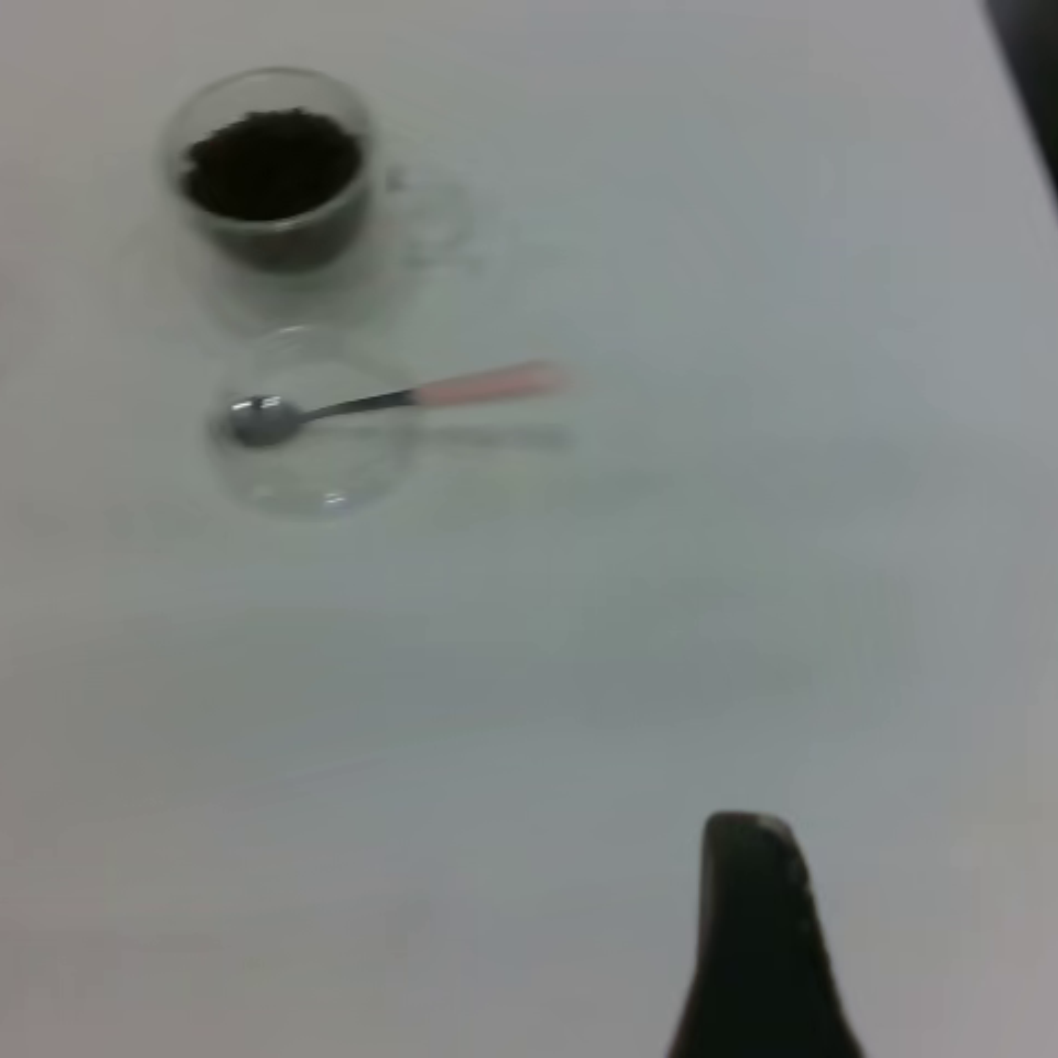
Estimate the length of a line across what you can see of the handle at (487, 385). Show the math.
Actual span ≈ 6.4 cm
Endpoints: (415, 398), (563, 373)
Span in pixels = √((563 − 415)² + (398 − 373)²) = 150 px
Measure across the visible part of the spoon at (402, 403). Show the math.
Actual span ≈ 14.3 cm
Endpoints: (223, 425), (563, 384)
Span in pixels = √((563 − 223)² + (425 − 384)²) = 342 px
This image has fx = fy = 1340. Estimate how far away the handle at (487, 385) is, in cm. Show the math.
Depth = focal length × actual span ÷ span in pixels = 1340 × 6.4 ÷ 150 = 57.2 cm
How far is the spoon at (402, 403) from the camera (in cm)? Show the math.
Depth = focal length × actual span ÷ span in pixels = 1340 × 14.3 ÷ 342 = 56.0 cm
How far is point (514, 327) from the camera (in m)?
0.581
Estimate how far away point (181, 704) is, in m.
0.503
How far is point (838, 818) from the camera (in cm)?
47.1
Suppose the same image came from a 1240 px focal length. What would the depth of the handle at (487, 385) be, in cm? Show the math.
Depth = focal length × actual span ÷ span in pixels = 1240 × 6.4 ÷ 150 = 52.9 cm
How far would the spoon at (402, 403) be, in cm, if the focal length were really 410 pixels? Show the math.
Depth = focal length × actual span ÷ span in pixels = 410 × 14.3 ÷ 342 = 17.1 cm
